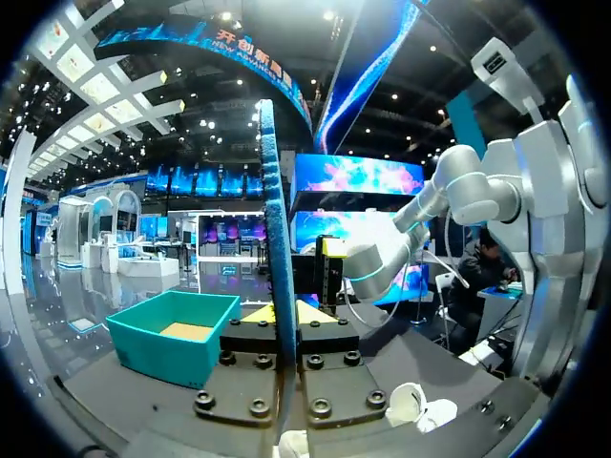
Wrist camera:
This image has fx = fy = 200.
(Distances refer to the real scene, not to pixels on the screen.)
spatial distance the spot at x=200, y=91 to the spot at x=470, y=273 - 6.0 meters
depth separation the spot at x=305, y=112 to the spot at x=192, y=211 - 1.4 meters
estimated depth of the spot at x=177, y=229 - 6.0 meters
range the spot at x=177, y=229 to the spot at x=192, y=211 - 0.8 meters
sensor-to-spot at x=200, y=91 distance - 3.8 meters
